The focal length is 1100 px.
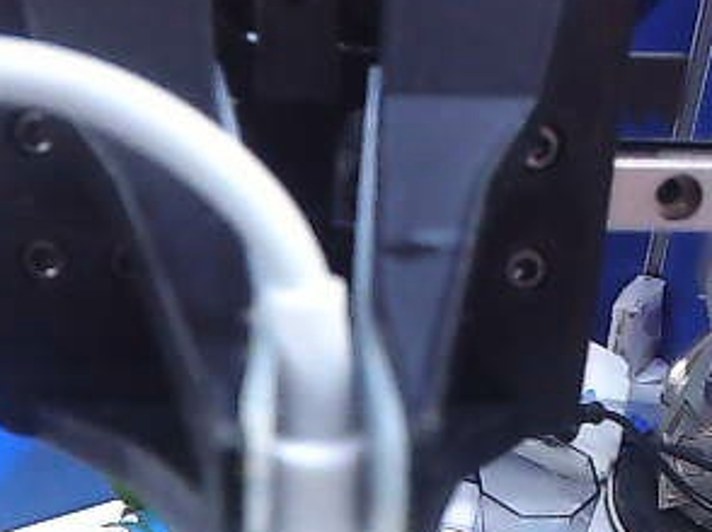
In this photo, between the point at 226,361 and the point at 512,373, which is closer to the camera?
the point at 226,361

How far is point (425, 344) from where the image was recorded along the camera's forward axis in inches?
3.54

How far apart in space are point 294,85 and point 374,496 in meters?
0.07

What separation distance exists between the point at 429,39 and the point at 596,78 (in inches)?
0.86

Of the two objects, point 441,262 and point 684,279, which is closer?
point 441,262

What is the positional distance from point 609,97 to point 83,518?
0.73 meters

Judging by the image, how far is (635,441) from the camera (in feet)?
2.58

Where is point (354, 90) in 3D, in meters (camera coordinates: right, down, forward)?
(0.000, -0.022, 0.141)

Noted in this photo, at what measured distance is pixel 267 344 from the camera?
86 millimetres

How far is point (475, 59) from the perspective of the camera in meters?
0.12

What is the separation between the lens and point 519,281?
13.9cm

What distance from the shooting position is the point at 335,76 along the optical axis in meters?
0.14

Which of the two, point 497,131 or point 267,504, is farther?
point 497,131

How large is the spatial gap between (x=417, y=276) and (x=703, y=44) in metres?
0.80

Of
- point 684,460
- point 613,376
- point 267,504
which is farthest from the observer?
point 613,376

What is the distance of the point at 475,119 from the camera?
118 millimetres

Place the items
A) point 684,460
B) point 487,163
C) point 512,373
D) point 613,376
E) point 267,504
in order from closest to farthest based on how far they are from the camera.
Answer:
1. point 267,504
2. point 487,163
3. point 512,373
4. point 684,460
5. point 613,376

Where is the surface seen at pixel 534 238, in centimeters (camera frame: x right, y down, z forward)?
(2.2, -0.3, 13.6)

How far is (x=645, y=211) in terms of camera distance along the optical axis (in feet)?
0.50

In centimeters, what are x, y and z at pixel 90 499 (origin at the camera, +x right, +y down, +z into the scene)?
(-19.8, 17.4, 80.5)

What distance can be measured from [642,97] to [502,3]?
0.103 ft

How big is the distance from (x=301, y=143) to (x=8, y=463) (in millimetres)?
671

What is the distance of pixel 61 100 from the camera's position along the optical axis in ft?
0.29
